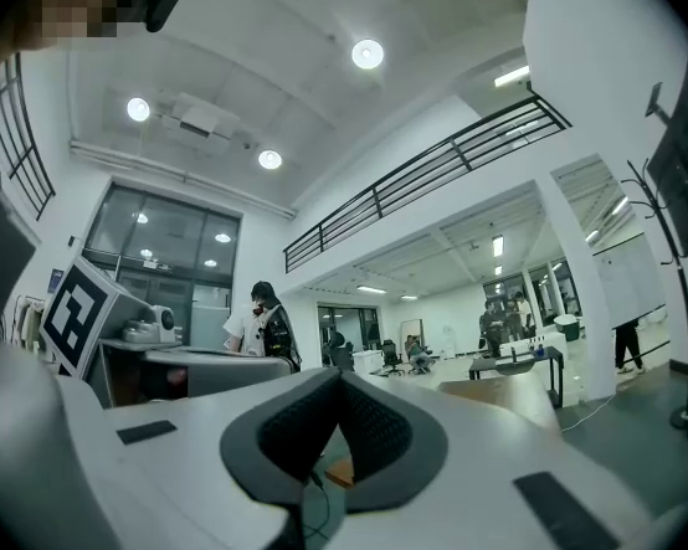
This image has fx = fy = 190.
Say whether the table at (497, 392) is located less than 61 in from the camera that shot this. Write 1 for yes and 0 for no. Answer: 1
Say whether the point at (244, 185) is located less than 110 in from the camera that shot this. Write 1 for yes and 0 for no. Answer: 0
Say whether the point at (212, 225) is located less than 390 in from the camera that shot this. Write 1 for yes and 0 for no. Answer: 1
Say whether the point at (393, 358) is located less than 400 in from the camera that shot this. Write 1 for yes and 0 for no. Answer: 1
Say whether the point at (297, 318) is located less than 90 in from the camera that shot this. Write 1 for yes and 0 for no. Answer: 0
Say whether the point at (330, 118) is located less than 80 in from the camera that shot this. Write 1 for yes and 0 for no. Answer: 0
